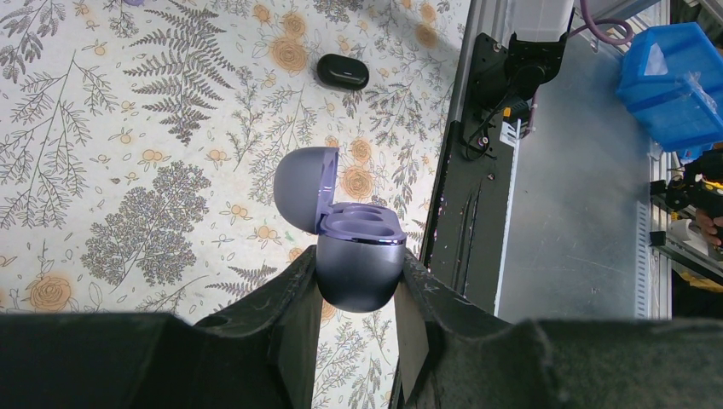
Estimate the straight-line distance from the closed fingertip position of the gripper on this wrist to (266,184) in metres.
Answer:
0.273

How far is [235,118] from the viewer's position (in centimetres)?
39.4

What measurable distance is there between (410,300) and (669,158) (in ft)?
3.218

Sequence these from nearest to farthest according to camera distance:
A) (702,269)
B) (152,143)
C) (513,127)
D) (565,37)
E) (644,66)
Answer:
(152,143) < (565,37) < (513,127) < (644,66) < (702,269)

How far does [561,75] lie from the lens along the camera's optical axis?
67.0 cm

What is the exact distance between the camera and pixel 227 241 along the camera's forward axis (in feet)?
1.215

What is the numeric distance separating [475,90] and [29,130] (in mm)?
522

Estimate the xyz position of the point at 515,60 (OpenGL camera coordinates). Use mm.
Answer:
(189, 185, -453)

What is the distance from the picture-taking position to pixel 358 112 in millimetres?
465

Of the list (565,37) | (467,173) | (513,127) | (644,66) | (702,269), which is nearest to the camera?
(565,37)

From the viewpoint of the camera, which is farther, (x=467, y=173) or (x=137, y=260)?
(x=467, y=173)

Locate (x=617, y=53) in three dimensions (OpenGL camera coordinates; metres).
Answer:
(0.545, 0.332, -0.776)

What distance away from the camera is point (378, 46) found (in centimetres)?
49.6

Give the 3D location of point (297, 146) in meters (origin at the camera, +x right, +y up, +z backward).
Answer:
(-0.076, 0.070, -0.420)

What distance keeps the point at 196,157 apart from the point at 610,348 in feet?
1.289

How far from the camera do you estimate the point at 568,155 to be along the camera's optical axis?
2.103 ft

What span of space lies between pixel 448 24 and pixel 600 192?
0.411m

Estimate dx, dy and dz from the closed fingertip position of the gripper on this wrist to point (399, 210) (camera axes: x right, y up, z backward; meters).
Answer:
(0.048, 0.017, -0.319)

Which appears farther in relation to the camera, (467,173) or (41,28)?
(467,173)

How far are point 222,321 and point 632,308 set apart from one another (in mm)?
797

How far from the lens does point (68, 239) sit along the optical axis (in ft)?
1.026

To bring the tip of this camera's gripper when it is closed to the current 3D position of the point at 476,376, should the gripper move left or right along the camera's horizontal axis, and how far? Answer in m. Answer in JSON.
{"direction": "right", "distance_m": 0.019}

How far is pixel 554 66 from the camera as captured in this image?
0.439m

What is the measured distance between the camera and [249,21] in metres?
0.418

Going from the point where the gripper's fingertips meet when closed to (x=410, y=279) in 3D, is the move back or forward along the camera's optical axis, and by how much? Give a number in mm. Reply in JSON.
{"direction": "back", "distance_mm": 44}

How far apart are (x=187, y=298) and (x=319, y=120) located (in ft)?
0.790
